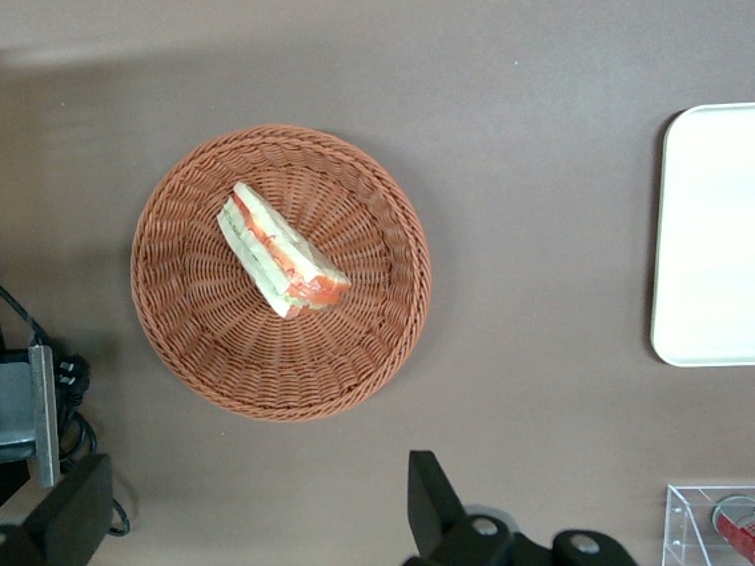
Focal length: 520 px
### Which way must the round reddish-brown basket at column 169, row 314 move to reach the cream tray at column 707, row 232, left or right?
Right

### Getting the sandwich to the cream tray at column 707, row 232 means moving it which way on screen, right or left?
Right

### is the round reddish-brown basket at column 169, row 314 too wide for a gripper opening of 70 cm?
No

